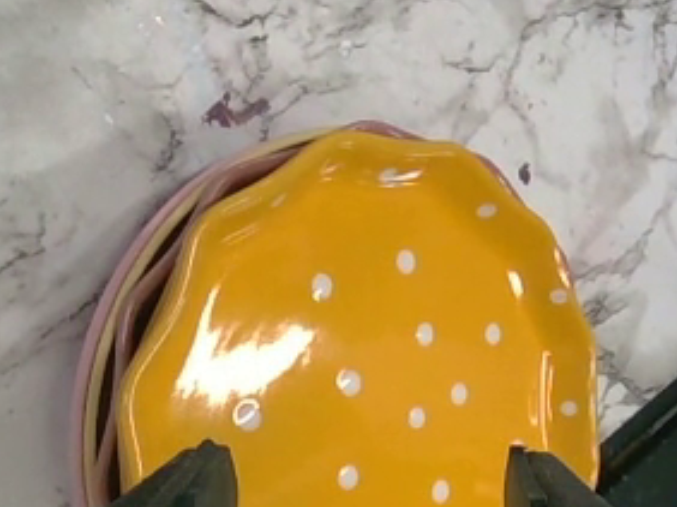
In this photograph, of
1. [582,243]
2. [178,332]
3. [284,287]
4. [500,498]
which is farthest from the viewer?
[582,243]

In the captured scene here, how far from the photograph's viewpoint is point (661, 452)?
0.48m

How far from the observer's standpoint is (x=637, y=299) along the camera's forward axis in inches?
18.48

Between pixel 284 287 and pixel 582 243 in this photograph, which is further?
pixel 582 243

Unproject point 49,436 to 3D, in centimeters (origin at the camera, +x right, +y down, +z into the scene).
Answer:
(-8.9, 5.6, 29.1)

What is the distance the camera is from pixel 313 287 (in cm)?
29.1

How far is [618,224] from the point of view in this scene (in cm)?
46.0

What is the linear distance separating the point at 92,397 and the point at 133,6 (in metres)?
0.13

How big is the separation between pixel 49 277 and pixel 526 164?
219mm

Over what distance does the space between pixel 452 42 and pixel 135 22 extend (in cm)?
13.9

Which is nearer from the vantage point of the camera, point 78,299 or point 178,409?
point 178,409

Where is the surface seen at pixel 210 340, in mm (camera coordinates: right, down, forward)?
(-35, 24, 264)

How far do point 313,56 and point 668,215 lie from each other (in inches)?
9.06

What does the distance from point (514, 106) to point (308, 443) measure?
198 mm

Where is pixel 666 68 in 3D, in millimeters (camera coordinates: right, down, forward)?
(169, -95, 485)

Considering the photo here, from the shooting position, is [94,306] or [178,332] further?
[94,306]

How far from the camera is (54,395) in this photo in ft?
0.96

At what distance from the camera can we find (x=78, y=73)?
0.30m

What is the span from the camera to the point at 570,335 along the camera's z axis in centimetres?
35.1

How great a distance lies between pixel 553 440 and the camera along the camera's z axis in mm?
353

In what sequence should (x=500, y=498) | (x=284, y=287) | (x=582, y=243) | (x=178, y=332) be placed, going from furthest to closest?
(x=582, y=243) > (x=500, y=498) > (x=284, y=287) > (x=178, y=332)

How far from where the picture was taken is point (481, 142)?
1.324 ft

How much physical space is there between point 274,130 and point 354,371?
96 mm
